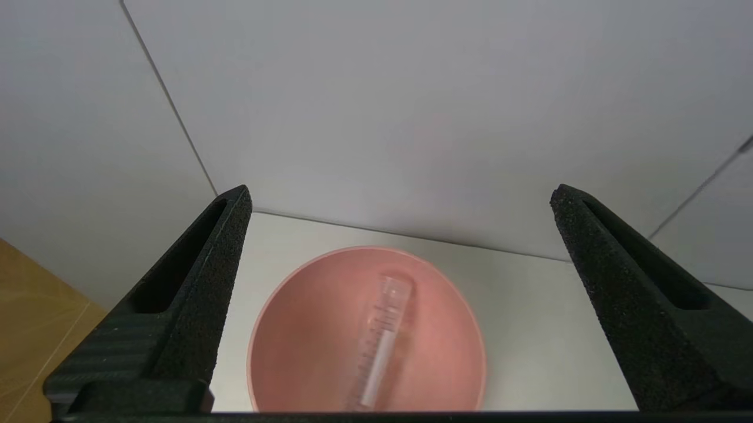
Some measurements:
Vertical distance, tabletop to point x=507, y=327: 0 mm.
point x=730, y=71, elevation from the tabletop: 200 mm.
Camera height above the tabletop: 324 mm.
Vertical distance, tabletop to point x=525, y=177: 101 mm.
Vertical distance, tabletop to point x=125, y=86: 148 mm.
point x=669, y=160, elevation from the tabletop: 135 mm.
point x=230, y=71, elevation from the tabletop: 168 mm.
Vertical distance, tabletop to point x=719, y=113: 175 mm.
